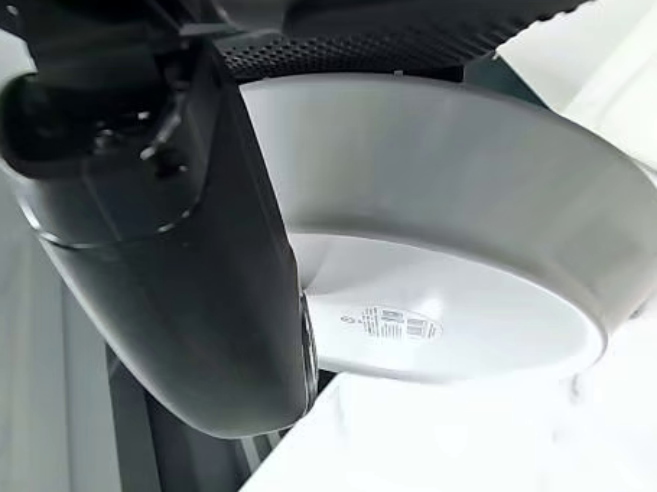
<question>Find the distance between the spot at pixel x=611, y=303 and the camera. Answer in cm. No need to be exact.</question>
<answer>12 centimeters</answer>
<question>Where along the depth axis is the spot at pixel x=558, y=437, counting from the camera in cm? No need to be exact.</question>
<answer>64 centimeters</answer>
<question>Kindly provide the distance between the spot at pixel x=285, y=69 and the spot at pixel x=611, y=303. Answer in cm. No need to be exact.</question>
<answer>11 centimeters</answer>
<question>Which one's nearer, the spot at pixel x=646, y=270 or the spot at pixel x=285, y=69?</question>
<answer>The spot at pixel x=285, y=69</answer>
